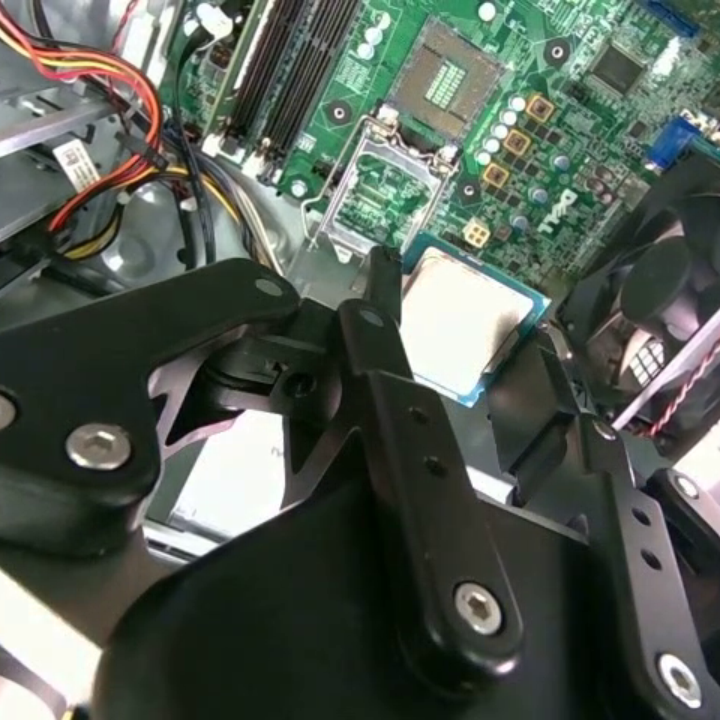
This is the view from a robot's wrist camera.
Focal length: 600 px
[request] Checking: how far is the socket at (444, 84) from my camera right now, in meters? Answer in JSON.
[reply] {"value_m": 0.28}
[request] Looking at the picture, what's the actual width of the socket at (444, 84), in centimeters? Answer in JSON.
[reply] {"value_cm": 4}
